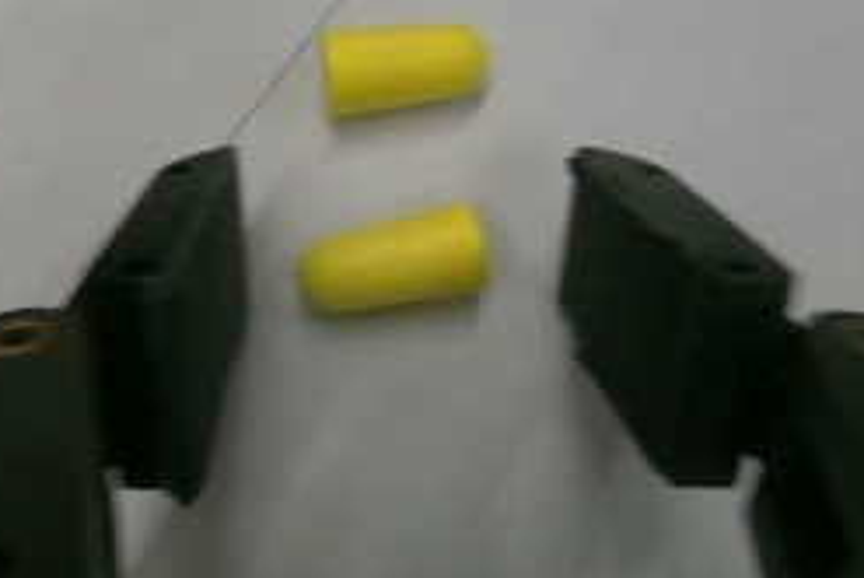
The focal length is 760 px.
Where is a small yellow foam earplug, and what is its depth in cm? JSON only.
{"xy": [407, 260], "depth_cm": 9.9}
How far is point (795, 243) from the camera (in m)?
0.112
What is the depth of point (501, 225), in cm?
11.2
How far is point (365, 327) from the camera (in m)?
0.107
